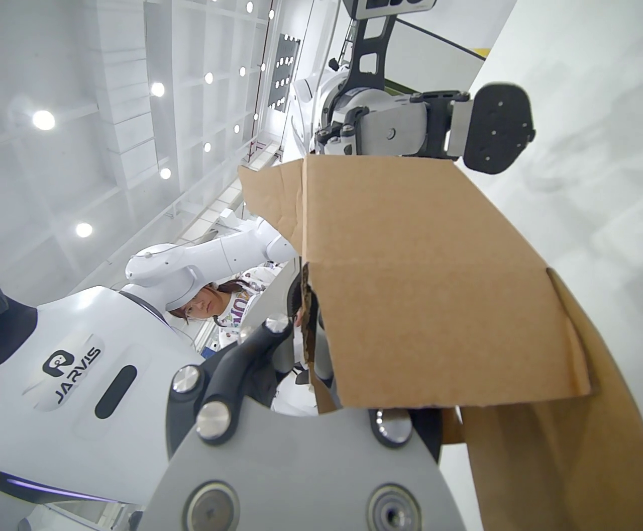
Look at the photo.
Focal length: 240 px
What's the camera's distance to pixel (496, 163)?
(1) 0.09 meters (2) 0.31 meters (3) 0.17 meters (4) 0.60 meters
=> (3)
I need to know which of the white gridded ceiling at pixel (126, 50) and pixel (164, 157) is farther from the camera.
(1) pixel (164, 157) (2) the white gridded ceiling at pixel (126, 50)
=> (1)
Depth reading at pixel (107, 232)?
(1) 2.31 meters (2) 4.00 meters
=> (2)
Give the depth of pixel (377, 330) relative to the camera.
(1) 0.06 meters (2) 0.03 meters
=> (1)
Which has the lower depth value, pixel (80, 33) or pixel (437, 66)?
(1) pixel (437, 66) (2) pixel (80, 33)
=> (1)
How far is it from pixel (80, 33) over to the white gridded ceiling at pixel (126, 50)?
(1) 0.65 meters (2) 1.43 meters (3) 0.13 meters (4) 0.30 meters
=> (1)
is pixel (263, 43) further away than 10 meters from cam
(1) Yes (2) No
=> (2)
